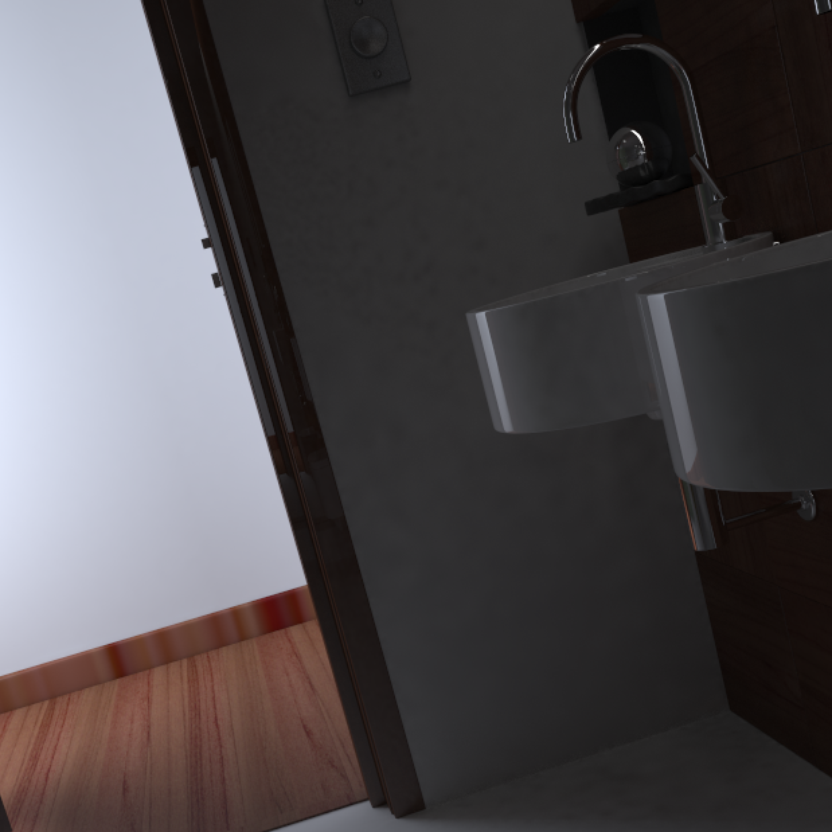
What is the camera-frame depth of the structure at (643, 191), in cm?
192.8
